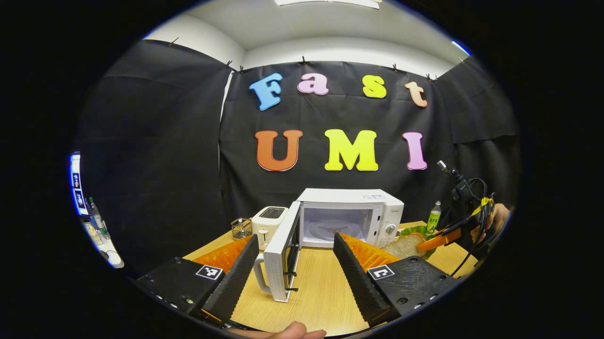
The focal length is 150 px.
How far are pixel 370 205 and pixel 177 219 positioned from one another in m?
0.968

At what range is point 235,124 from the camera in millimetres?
927

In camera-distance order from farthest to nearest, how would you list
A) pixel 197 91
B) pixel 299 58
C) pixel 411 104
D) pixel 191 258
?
pixel 299 58 → pixel 411 104 → pixel 197 91 → pixel 191 258

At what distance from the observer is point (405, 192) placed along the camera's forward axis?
790 mm

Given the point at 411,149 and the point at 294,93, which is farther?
the point at 294,93

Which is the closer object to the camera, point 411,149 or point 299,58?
point 411,149

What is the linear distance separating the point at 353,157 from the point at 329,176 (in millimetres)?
198

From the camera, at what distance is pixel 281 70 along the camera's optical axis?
0.902 m

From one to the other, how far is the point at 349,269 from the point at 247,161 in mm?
936

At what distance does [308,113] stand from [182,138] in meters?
0.795

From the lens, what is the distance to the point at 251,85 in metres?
0.921

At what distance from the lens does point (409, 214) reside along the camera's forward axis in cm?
77.2

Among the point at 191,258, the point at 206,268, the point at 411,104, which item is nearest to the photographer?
the point at 206,268

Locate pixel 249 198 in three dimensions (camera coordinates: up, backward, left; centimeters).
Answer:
(-20.7, -94.7, 34.0)

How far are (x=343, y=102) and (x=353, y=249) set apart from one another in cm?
99.1

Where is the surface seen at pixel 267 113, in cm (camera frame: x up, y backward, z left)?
(44.6, -92.8, 22.3)

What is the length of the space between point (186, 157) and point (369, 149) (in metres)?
1.097

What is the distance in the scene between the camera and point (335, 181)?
0.892 m

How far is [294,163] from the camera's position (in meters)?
0.915

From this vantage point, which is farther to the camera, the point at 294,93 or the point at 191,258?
the point at 294,93

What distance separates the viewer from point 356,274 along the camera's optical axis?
73mm

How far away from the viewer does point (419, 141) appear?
30.23 inches

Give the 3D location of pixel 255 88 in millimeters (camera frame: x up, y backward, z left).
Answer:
(699, -920, 336)
